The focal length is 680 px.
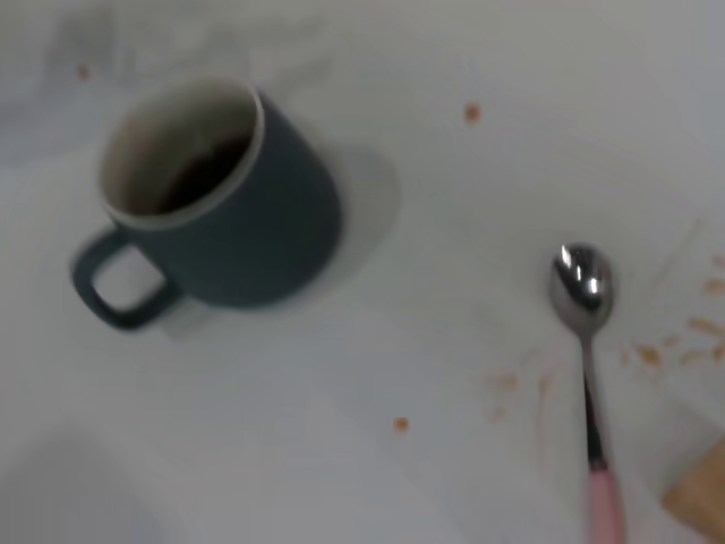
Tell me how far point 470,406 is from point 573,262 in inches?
2.88

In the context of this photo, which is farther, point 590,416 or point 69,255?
point 69,255

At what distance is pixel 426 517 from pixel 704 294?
0.141 meters

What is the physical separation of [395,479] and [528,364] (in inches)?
2.83

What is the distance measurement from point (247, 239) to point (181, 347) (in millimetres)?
86

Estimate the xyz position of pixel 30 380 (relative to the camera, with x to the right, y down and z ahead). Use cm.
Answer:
(-17.8, 5.6, 36.3)

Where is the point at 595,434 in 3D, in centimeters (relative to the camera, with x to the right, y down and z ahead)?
(8.5, 6.1, 26.1)

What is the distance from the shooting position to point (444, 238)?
323 mm

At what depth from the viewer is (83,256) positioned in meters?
0.336

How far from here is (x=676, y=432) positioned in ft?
0.835

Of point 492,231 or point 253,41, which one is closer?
point 492,231

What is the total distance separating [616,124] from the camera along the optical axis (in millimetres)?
323

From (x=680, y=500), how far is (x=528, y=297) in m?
0.102

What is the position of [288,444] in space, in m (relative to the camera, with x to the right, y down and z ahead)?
(-0.036, 0.075, 0.300)

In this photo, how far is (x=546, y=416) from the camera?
0.272 m

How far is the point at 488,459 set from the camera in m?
0.271

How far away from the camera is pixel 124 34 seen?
0.478 m

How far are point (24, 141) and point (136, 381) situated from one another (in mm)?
215

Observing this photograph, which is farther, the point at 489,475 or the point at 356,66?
the point at 356,66

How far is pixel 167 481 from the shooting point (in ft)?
1.021

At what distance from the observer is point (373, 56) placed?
394 mm
